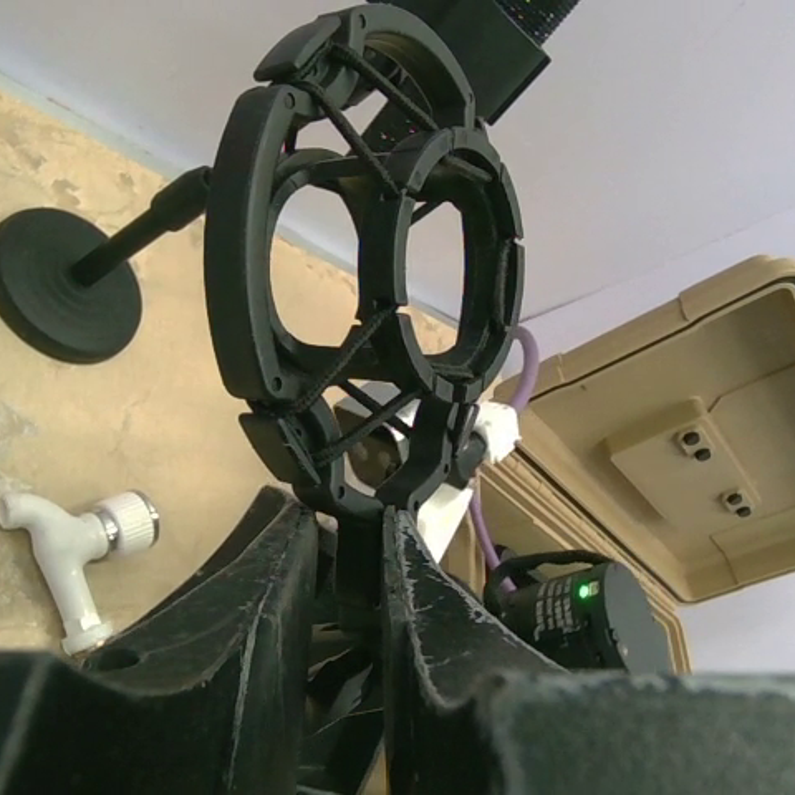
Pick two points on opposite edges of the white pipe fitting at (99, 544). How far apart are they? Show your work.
True size ≈ 7.0 cm
Opposite edges: (43, 573), (157, 516)
Apparent size = √((157 − 43)² + (573 − 516)²) = 127 px
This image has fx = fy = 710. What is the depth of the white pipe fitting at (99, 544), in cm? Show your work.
Distance from the camera = focal length × true size ÷ apparent size = 710 × 7.0 ÷ 127 = 39.1 cm
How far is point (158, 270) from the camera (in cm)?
56.2
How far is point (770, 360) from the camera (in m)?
0.516
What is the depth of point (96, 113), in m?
0.564
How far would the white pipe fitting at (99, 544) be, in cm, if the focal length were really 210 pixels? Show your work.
Distance from the camera = focal length × true size ÷ apparent size = 210 × 7.0 ÷ 127 = 11.6 cm
